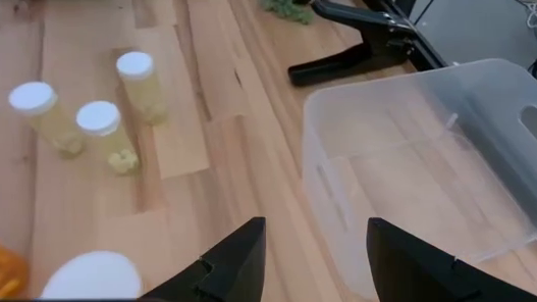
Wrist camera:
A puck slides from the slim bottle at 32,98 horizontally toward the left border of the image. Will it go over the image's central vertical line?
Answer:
No.
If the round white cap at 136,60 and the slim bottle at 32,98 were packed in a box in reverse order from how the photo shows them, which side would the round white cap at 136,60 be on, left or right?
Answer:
Left.
